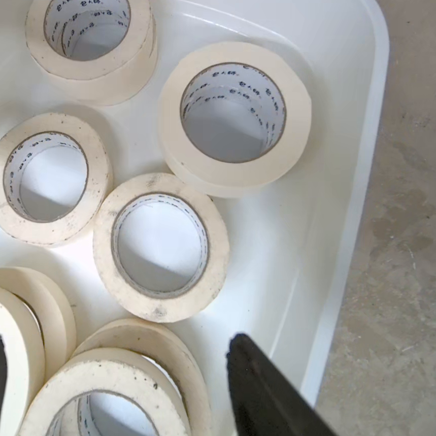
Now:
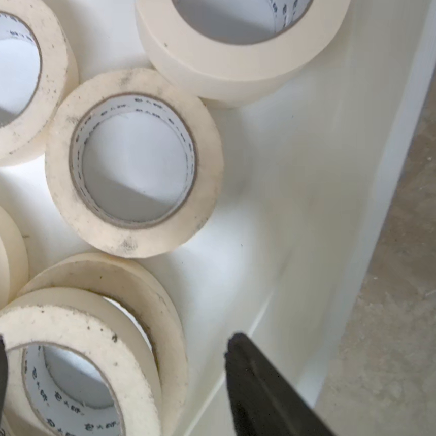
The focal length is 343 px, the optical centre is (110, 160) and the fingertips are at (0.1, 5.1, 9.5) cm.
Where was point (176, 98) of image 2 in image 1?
[190, 195]
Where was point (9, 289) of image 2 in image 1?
[66, 349]
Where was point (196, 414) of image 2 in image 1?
out of view
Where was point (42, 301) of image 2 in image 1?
[98, 357]
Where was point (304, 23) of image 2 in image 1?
[279, 147]
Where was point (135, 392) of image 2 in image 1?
[173, 429]
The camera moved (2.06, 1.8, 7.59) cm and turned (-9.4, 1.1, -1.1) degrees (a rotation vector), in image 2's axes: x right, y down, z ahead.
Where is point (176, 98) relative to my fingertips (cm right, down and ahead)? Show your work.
In image 1: (190, 195)
Lens distortion: small, but non-square pixels can throw off triangulation
Depth by eye ≈ 21.6 cm
Right of the camera ≈ 4.1 cm
Down from the camera ≈ -3.7 cm
From the fingertips = (right, down, depth) - fingertips = (4.1, -3.7, 21.6) - (0.1, 5.1, 9.5) = (4.0, -8.8, 12.1) cm
Between the fingers? no
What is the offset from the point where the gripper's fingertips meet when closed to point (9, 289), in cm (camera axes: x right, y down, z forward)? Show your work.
In image 1: (66, 349)
Lens distortion: small
With the camera's turn undone = (66, 349) rotated by (9.4, -1.1, 1.1) degrees = (60, 281)
Parallax in x = 60 - 9 = 51 px
Pixels from centre = 60 - 110 = -50 px
Depth = (focal length × move right - pixels from centre × move ahead) / parallax = (343 × 2.06 - (-50) × 7.59) / 51 = (706.58 - (-379.5)) / 51 = 1086.08 / 51 = 21.3 cm
Right of the camera ≈ -6.3 cm
Down from the camera ≈ 7.5 cm
From the fingertips = (right, down, depth) - fingertips = (-6.3, 7.5, 21.3) - (0.1, 5.1, 9.5) = (-6.4, 2.4, 11.8) cm
Between the fingers? no
